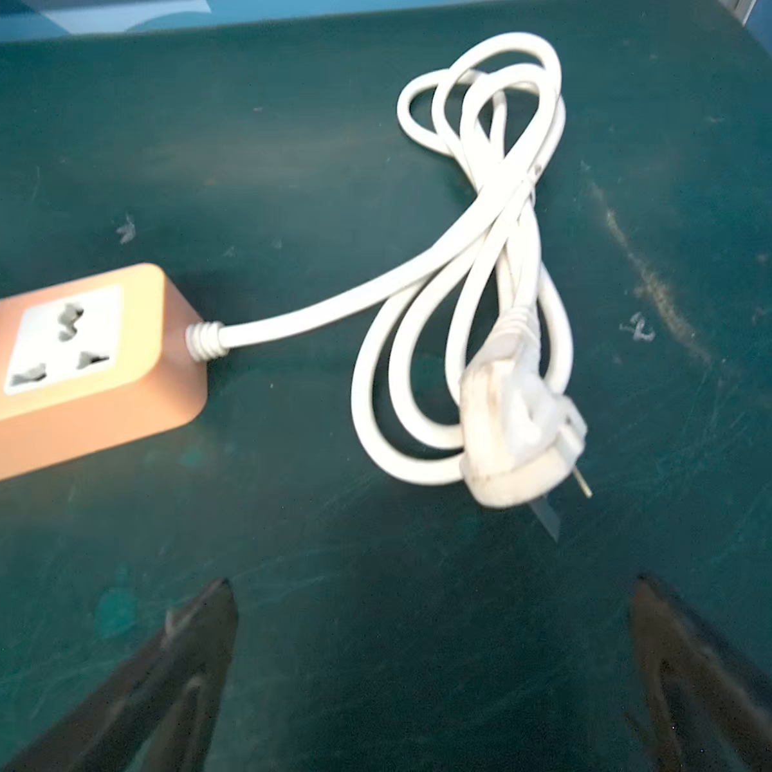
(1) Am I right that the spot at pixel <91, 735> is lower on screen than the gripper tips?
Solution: Yes.
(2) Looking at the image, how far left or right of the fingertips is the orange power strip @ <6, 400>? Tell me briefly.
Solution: For the orange power strip @ <6, 400>: 13.0 cm left.
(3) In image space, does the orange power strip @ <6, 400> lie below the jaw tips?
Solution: No.
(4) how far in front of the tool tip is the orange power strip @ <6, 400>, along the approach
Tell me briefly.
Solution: Approximately 5.2 cm.
